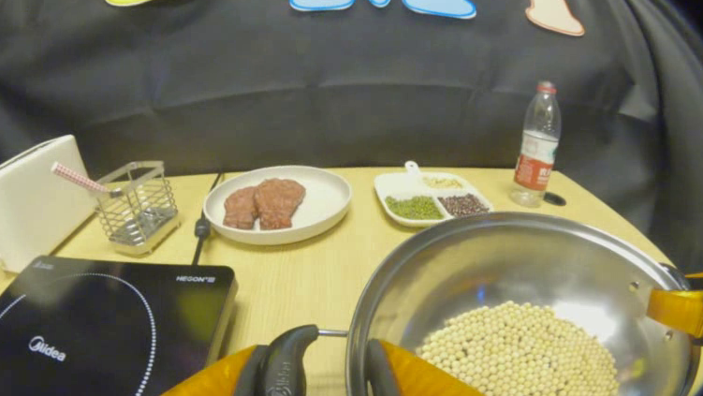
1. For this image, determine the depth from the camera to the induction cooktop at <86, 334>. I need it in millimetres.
140 millimetres
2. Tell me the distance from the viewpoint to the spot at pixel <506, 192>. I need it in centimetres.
51.8 centimetres
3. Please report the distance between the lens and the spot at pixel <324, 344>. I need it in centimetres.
23.2 centimetres
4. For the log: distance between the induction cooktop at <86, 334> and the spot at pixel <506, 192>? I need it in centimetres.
64.4 centimetres
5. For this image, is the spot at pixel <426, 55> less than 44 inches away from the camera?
Yes
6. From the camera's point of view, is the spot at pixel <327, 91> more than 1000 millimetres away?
No
